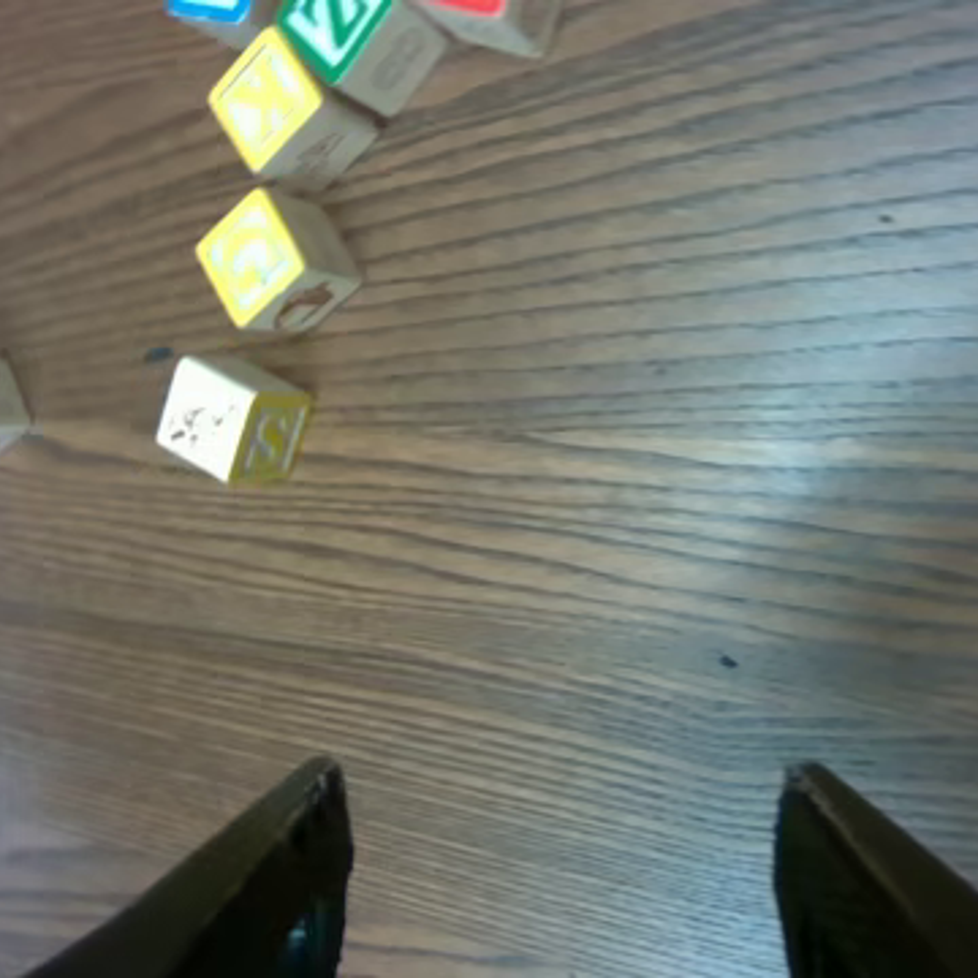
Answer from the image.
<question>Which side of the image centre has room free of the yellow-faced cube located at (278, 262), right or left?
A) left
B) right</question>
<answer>B)</answer>
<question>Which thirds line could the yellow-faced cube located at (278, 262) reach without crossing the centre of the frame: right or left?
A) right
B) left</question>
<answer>B)</answer>
